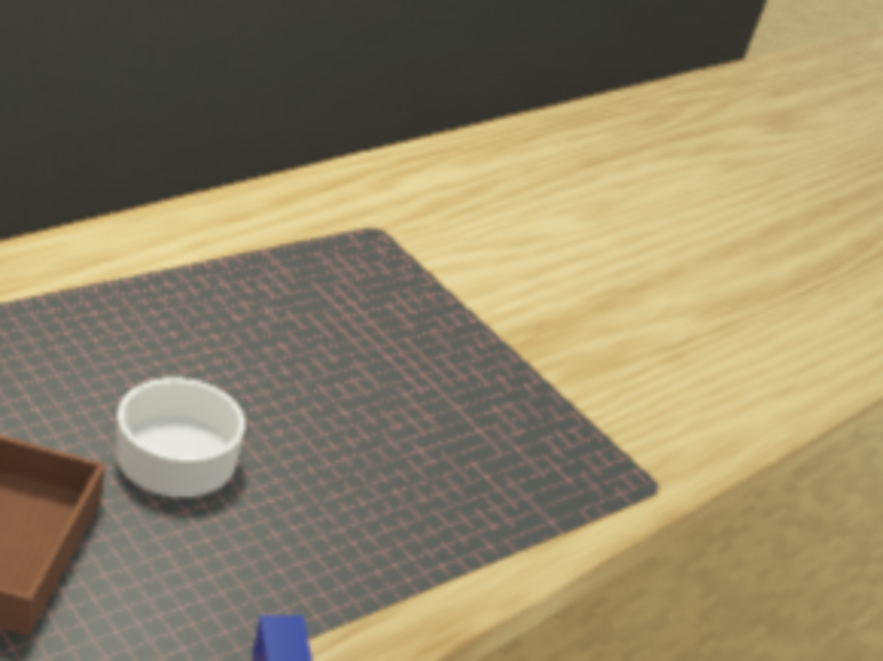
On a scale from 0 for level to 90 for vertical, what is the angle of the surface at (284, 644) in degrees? 1
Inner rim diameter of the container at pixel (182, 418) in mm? 80
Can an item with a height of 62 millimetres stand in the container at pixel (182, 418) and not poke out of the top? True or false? False
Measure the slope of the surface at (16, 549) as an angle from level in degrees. 0
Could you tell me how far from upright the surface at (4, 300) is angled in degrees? 88
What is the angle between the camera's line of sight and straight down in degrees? 56
